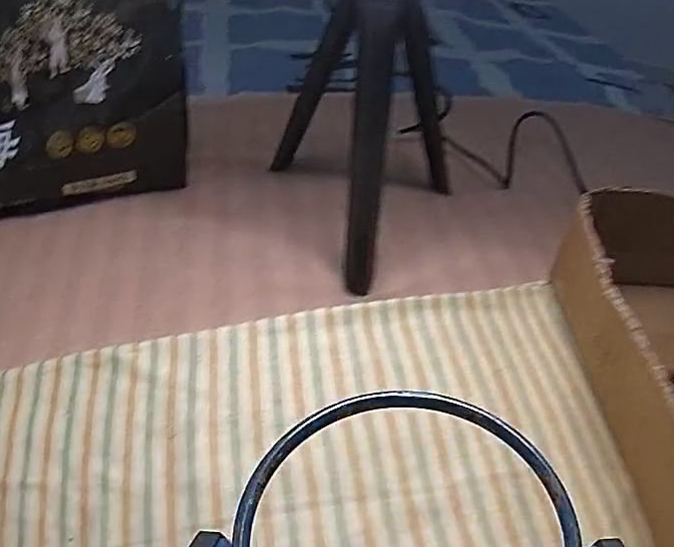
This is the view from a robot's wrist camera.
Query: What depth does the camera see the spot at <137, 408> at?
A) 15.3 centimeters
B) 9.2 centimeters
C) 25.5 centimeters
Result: C
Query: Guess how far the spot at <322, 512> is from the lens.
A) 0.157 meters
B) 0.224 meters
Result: B
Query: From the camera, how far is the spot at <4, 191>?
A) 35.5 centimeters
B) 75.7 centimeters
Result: A
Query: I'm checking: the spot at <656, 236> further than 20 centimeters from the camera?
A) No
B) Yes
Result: B
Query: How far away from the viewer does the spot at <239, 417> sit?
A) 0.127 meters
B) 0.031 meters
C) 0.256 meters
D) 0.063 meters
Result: C
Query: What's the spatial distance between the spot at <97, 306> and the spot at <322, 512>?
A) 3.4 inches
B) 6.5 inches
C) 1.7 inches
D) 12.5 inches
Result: B
